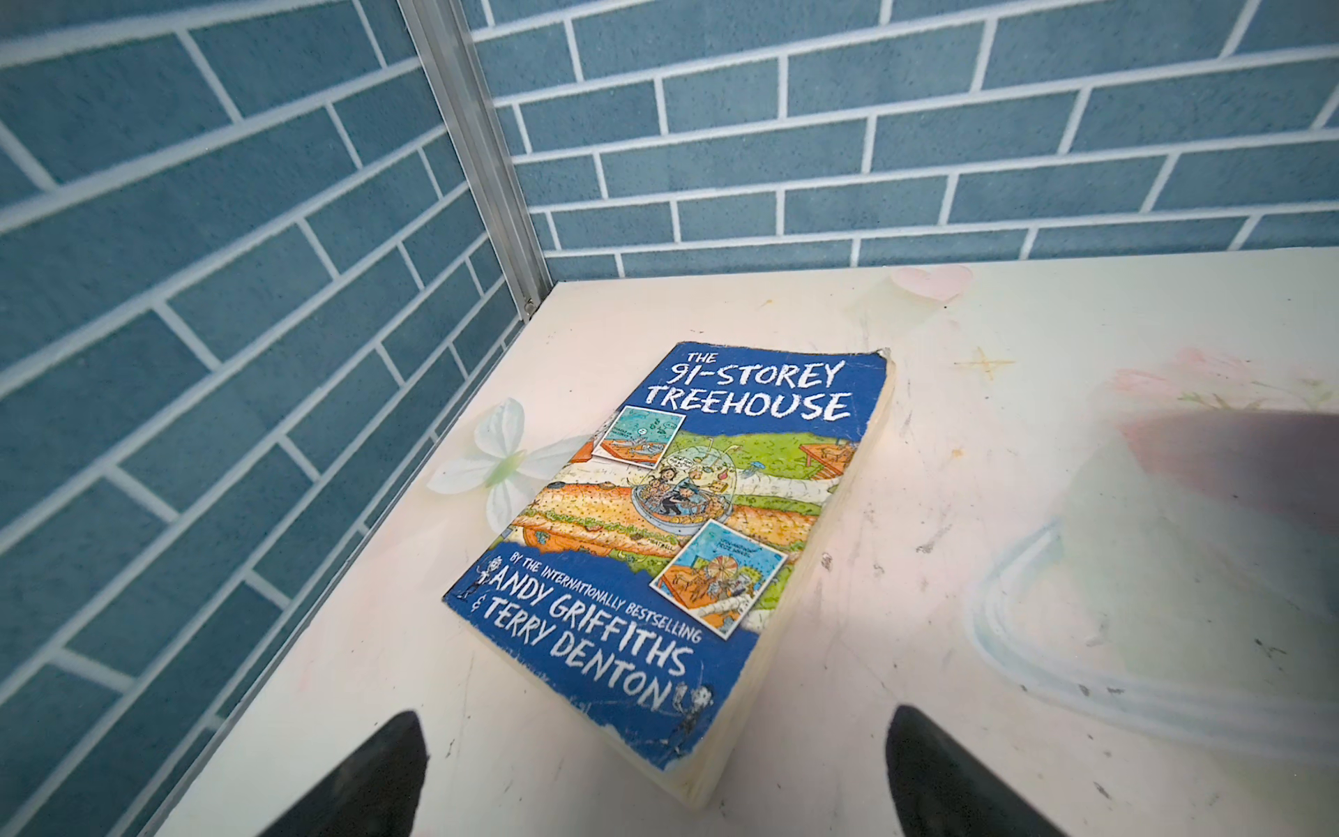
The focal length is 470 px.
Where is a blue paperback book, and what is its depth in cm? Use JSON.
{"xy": [639, 585], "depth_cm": 18.6}
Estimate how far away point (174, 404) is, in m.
0.232
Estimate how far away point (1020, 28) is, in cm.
29.1
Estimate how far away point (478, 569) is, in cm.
21.3
